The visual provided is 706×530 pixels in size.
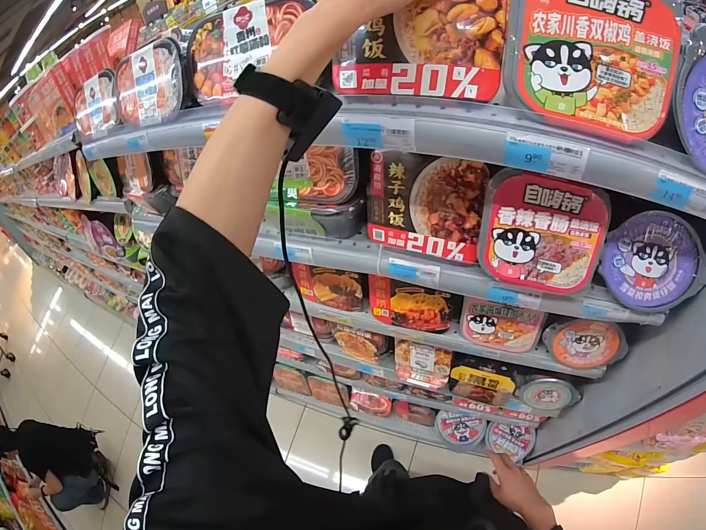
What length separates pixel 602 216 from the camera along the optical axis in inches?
13.20

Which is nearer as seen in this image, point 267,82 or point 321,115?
point 267,82

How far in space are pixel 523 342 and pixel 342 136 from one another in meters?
0.510

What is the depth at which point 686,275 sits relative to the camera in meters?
0.308

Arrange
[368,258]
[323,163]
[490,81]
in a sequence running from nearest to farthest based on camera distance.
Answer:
[490,81] → [323,163] → [368,258]

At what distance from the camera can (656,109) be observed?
0.654ft

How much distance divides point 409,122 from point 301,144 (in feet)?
0.349

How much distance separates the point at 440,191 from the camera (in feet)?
1.457

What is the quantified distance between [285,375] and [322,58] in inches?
59.07

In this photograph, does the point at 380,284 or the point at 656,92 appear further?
the point at 380,284

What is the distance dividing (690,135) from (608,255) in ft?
0.706

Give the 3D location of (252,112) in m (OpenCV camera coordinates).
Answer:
(-0.073, -0.105, 0.222)

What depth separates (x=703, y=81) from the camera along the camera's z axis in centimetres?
15.8

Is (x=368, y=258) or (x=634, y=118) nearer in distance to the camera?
(x=634, y=118)

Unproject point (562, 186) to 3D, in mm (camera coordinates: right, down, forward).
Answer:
(234, -96, 344)

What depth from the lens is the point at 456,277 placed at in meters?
0.499

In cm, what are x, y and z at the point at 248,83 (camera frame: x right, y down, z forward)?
(-8.6, -13.8, 23.7)

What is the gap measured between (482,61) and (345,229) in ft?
1.161

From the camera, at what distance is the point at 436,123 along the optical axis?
12.25 inches

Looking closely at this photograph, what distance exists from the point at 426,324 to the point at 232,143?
1.882ft

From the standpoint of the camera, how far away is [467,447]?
3.800ft

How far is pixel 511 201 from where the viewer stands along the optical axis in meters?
0.384

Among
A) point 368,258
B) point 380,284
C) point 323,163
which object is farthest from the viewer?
point 380,284
